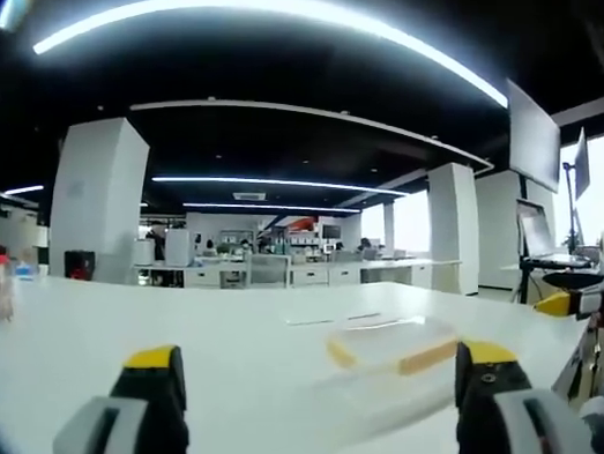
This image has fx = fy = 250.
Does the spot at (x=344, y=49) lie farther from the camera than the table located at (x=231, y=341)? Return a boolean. true
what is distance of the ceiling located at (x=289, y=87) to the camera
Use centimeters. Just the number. 254.8
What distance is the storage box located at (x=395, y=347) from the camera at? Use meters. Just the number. 0.268
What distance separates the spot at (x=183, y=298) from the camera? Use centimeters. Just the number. 91.8
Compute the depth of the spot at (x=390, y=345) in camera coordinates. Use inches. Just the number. 10.8
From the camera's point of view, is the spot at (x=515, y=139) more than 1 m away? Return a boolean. false
